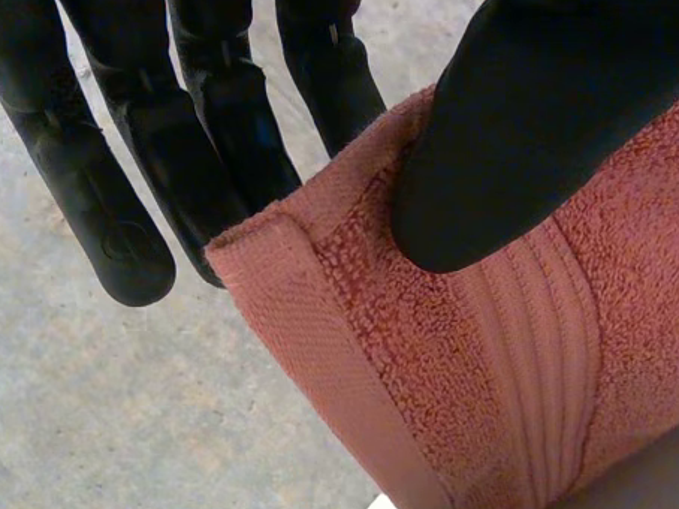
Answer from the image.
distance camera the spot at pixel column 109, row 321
around 53.5 centimetres
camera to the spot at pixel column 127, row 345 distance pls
around 53.6 centimetres
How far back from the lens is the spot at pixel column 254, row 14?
around 59.9 centimetres
